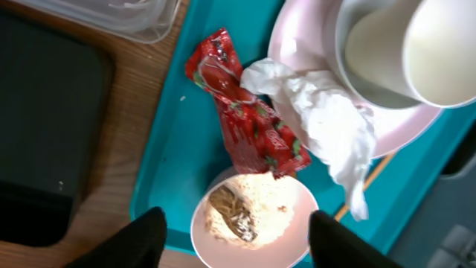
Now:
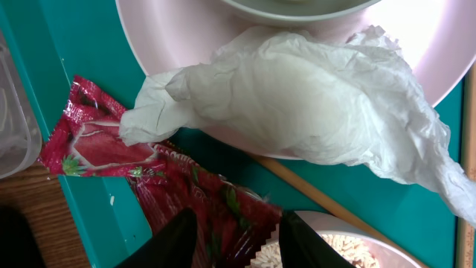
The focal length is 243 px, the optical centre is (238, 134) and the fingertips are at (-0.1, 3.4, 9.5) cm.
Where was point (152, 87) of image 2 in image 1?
[270, 66]
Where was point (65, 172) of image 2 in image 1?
[194, 80]
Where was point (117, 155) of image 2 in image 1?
[221, 88]
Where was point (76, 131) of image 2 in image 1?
[203, 58]
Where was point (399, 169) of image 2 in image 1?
[339, 175]
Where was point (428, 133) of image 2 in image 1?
[362, 167]
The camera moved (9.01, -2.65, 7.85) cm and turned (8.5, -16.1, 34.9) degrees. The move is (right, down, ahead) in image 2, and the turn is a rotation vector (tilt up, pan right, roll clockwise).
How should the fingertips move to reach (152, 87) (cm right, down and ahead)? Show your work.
In image 1: (270, 66)
Lens distortion: small
Without the rotation = (270, 66) rotated by (-8.5, 16.1, -34.9) degrees = (301, 73)
Shift in x = 301 − 152 = 149 px
Pixels from centre = 301 − 238 = 63 px
Depth = (focal length × move right − pixels from centre × move ahead) ÷ shift = (243 × 9.01 − 63 × 7.85) ÷ 149 = (2189.43 − 494.55) ÷ 149 = 1694.88 ÷ 149 = 11.4 cm
Right of the camera = (x − centre x) × depth ÷ focal length = (152 − 238) × 11.4 ÷ 243 = -4.0 cm
Down from the camera = (y − centre y) × depth ÷ focal length = (87 − 134) × 11.4 ÷ 243 = -2.2 cm
From the fingertips = (right, down, depth) − fingertips = (-4.0, -2.2, 11.4) − (-0.1, 3.4, 9.5) = (-3.9, -5.6, 1.9) cm
Is that point where the fingertips would close? no
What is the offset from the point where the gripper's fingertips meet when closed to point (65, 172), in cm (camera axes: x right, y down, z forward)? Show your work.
In image 1: (194, 80)
Lens distortion: small
Without the rotation = (194, 80) rotated by (-8.5, 16.1, -34.9) degrees = (247, 129)
Shift in x = 247 − 65 = 182 px
Pixels from centre = 247 − 238 = 9 px
Depth = (focal length × move right − pixels from centre × move ahead) ÷ shift = (243 × 9.01 − 9 × 7.85) ÷ 182 = (2189.43 − 70.65) ÷ 182 = 2118.78 ÷ 182 = 11.6 cm
Right of the camera = (x − centre x) × depth ÷ focal length = (65 − 238) × 11.6 ÷ 243 = -8.3 cm
Down from the camera = (y − centre y) × depth ÷ focal length = (172 − 134) × 11.6 ÷ 243 = 1.8 cm
From the fingertips = (right, down, depth) − fingertips = (-8.3, 1.8, 11.6) − (-0.1, 3.4, 9.5) = (-8.2, -1.6, 2.1) cm
Is that point where the fingertips would close? no
